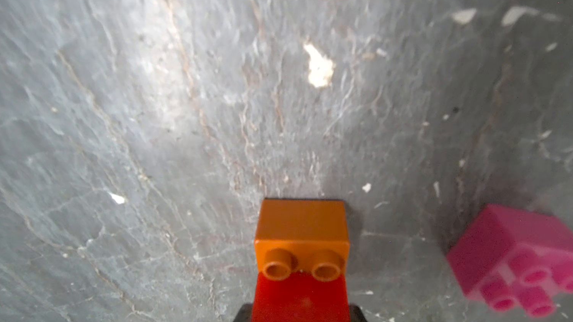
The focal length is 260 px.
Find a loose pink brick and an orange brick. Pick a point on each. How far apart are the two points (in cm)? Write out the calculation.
Loose pink brick: at (519, 254), depth ≈ 8.8 cm
Orange brick: at (303, 229), depth ≈ 8.9 cm
Difference in the image plane ≈ 7.4 cm
Depth difference = 8.9 − 8.8 = 0.1 cm
Distance = √(difference in the image plane² + depth difference²) = √(7.4² + 0.1²) = 7.4 cm
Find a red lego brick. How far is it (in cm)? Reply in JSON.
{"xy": [300, 309], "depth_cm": 8.5}
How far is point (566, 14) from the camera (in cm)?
6.5
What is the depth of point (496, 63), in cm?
7.2
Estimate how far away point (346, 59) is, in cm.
7.2
